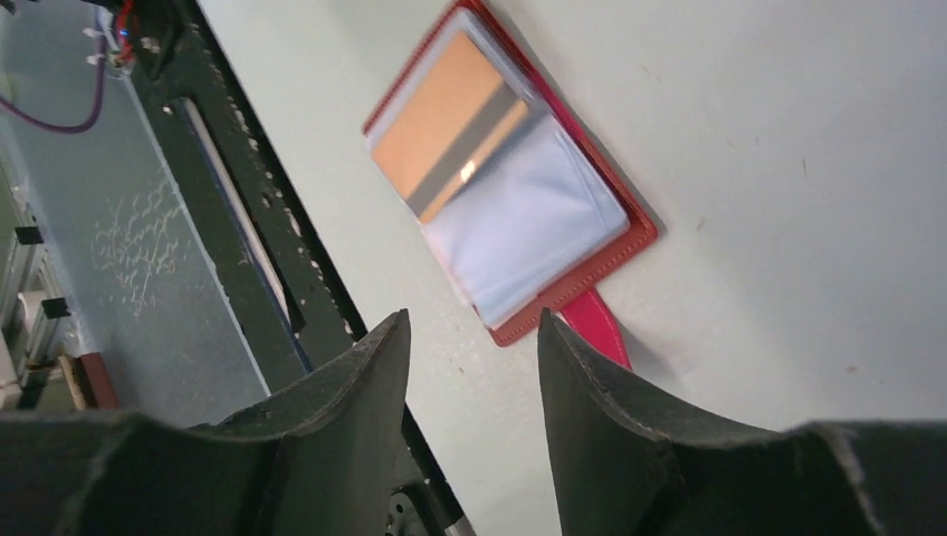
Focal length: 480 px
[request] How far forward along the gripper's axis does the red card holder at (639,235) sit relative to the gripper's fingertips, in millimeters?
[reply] about 64 millimeters
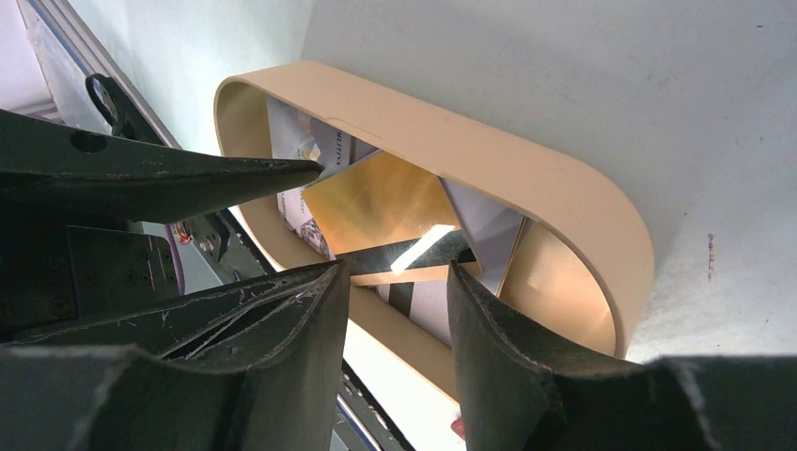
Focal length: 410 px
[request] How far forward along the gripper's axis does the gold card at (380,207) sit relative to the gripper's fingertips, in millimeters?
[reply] about 25 millimeters
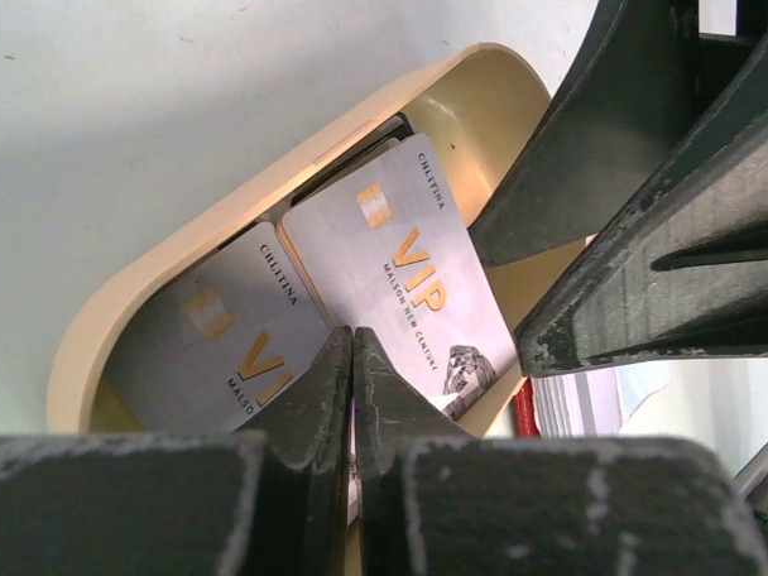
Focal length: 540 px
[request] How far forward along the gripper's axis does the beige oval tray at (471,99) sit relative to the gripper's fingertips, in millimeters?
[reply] about 100 millimeters
